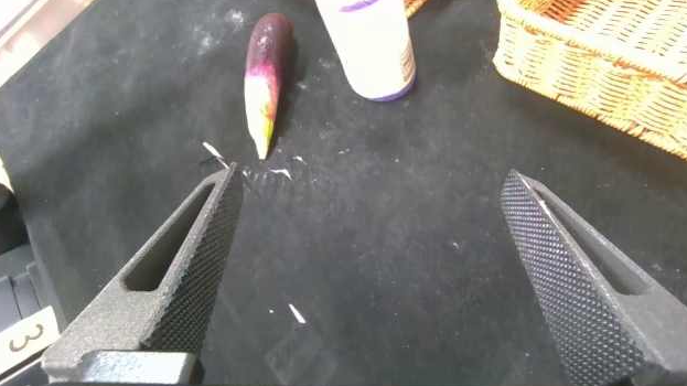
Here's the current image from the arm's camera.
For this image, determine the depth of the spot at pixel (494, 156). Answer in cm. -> I'd say 29 centimeters.
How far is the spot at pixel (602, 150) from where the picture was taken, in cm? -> Around 26 centimeters.
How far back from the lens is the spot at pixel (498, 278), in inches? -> About 10 inches from the camera.
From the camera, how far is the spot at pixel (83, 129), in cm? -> Depth: 49 centimeters.
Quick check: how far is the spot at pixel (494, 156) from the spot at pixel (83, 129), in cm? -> Straight line: 52 centimeters.
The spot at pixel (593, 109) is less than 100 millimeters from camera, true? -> no
